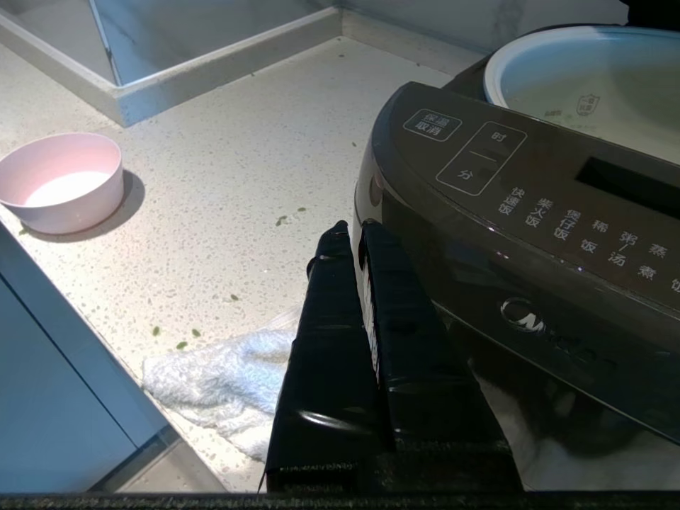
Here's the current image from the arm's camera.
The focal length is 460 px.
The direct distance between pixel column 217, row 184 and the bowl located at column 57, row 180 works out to 168 mm.
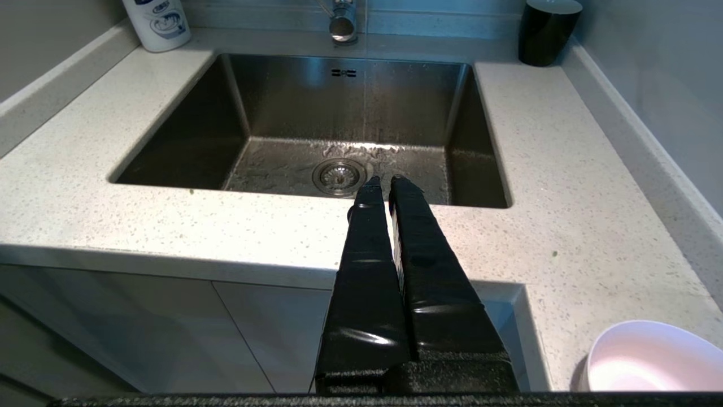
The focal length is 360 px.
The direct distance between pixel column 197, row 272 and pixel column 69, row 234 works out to 147 mm.
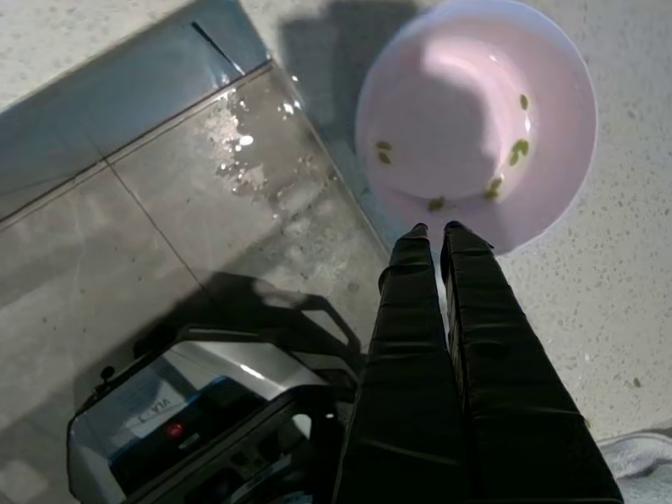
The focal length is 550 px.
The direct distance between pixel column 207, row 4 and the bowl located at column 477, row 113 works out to 146 mm.
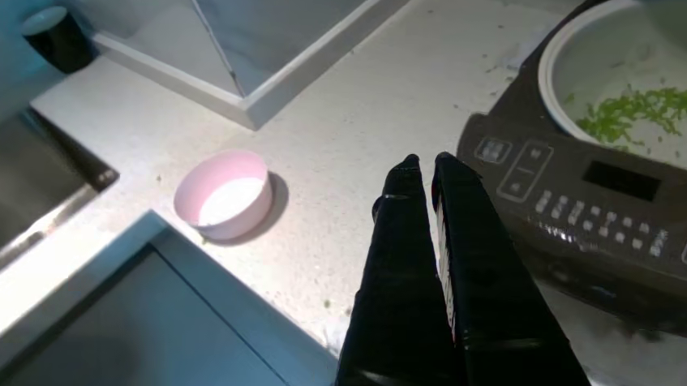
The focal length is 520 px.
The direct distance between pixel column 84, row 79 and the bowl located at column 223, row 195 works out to 501 mm.
